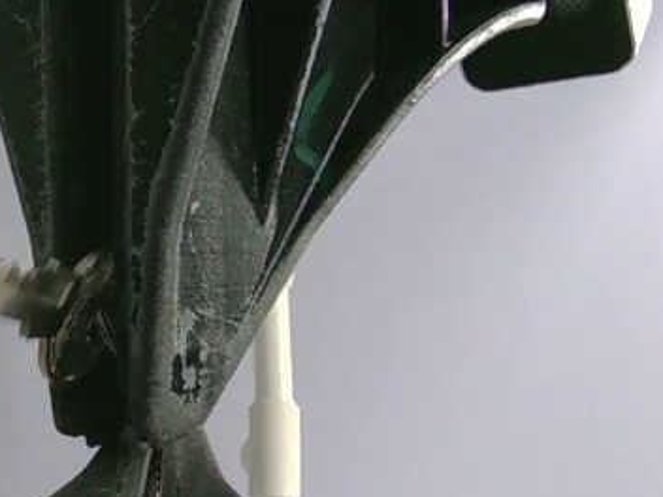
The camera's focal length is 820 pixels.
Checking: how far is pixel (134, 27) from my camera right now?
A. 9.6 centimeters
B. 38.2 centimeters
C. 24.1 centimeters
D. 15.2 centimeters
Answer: A. 9.6 centimeters
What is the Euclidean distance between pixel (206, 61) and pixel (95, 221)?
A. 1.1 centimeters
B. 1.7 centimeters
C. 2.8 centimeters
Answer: C. 2.8 centimeters
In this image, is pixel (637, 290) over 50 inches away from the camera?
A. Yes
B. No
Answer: B. No
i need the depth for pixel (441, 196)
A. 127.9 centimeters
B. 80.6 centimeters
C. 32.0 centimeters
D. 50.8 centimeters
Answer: B. 80.6 centimeters
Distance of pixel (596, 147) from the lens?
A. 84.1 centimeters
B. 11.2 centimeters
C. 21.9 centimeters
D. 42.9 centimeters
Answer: A. 84.1 centimeters
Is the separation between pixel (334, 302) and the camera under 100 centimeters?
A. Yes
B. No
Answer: A. Yes
